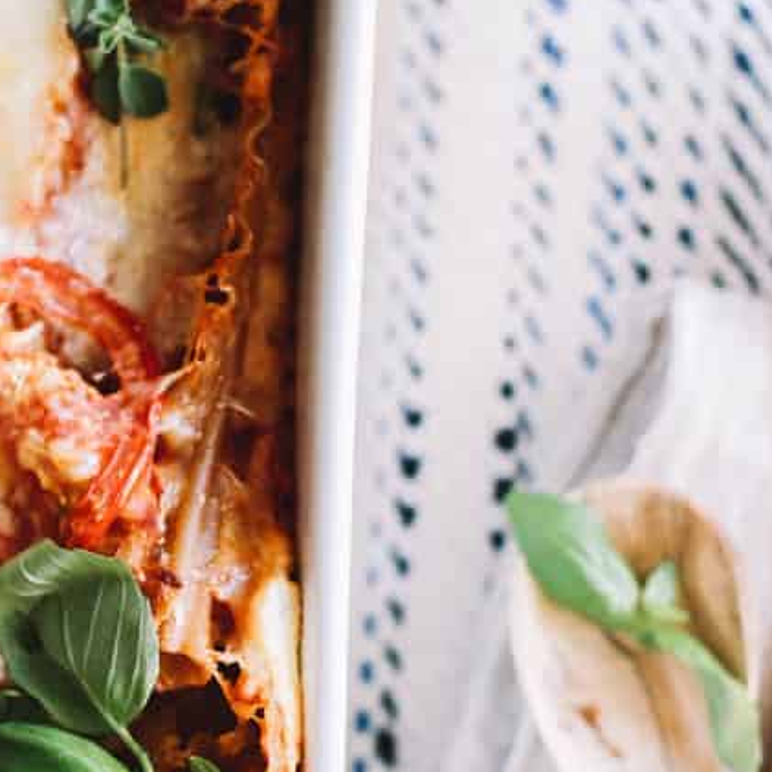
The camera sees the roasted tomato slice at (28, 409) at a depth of 68.8 cm.
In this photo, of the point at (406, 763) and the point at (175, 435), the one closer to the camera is the point at (175, 435).
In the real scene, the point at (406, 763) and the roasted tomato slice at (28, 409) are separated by 16.4 cm, point to point.
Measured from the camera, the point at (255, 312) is 70.8 cm away.
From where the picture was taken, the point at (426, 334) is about 81.3 cm away.
